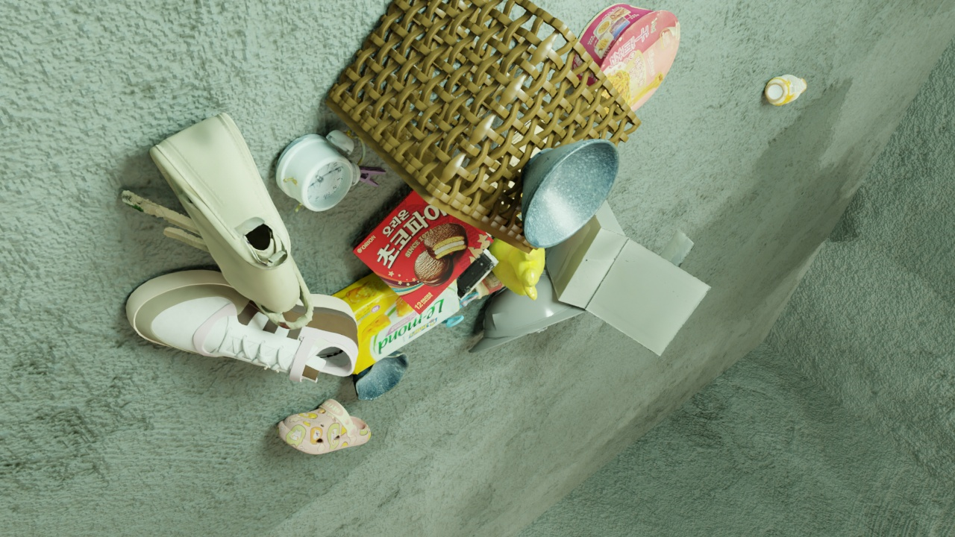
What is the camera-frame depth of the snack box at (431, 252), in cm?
99.1
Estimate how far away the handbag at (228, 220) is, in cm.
73.2
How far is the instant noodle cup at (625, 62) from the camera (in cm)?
104.3
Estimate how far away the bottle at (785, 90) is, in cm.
153.7
